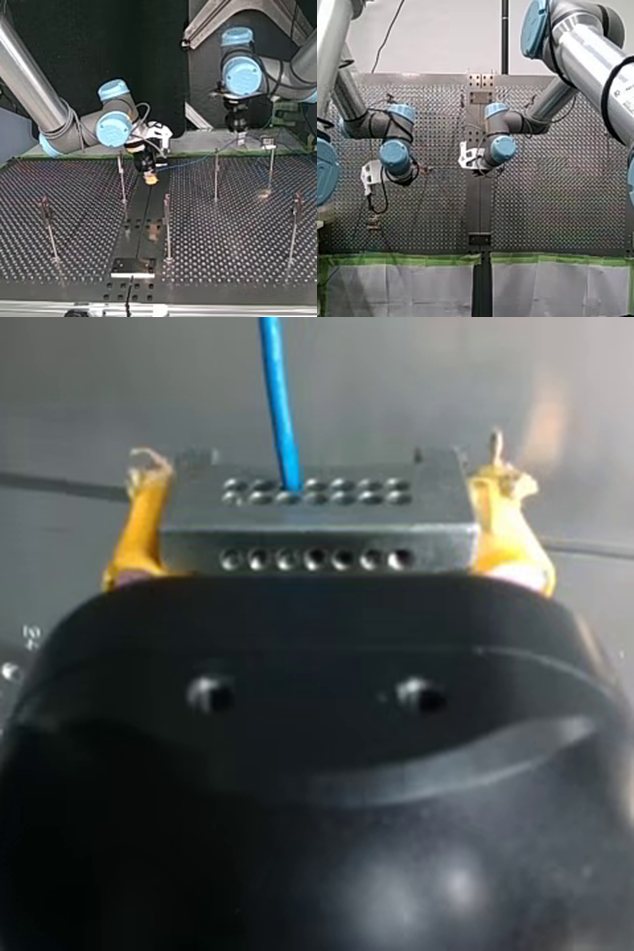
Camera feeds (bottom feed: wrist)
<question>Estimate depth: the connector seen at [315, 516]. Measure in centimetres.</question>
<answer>11.9 cm</answer>
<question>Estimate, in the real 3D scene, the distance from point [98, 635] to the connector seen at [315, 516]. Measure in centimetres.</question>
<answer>4.6 cm</answer>
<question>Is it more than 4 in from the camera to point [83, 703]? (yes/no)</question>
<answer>No</answer>
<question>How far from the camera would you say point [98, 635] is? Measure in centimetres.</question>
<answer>8.4 cm</answer>
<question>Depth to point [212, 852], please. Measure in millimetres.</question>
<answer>67 mm</answer>
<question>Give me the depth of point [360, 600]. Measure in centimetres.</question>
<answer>8.8 cm</answer>
